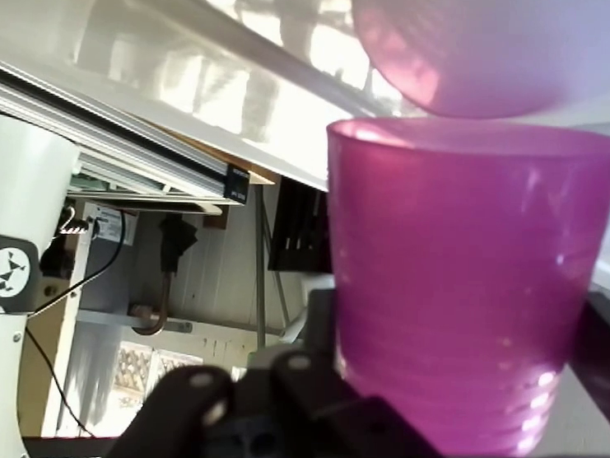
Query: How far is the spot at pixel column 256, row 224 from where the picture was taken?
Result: Roughly 184.3 cm
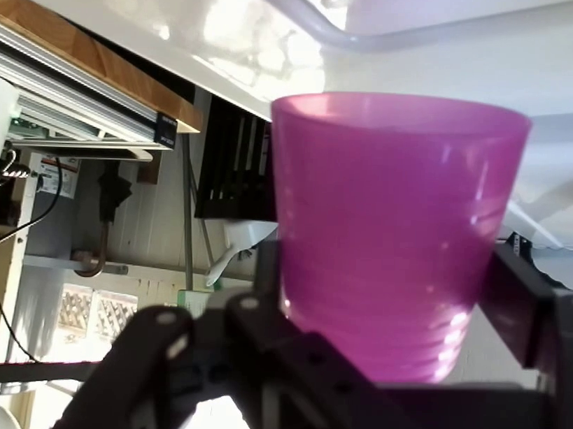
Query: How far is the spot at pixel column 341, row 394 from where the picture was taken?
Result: Roughly 8.5 cm
